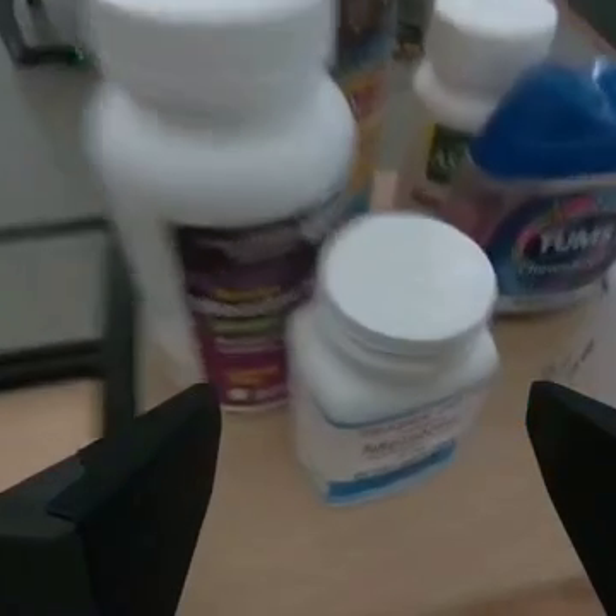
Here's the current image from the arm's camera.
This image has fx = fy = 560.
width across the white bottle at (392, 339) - 0.050 m.
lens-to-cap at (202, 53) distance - 0.102 m.
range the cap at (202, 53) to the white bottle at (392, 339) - 0.066 m.
